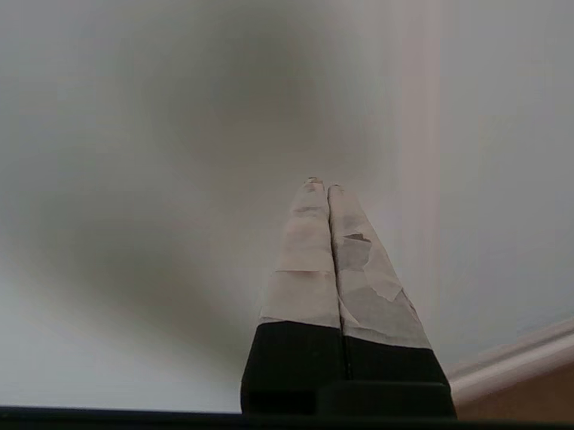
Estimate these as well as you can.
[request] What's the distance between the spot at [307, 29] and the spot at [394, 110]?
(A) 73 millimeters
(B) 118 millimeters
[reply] (A) 73 millimeters
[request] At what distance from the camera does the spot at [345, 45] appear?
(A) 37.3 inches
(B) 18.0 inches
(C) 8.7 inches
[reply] (C) 8.7 inches
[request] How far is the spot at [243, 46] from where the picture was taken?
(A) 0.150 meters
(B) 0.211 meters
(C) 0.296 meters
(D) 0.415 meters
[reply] (B) 0.211 meters
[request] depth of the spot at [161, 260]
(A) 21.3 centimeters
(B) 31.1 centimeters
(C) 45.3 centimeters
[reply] (B) 31.1 centimeters
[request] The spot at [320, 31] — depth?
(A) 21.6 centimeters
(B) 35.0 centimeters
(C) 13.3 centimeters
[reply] (A) 21.6 centimeters
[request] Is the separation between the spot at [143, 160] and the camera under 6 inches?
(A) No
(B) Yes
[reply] (A) No
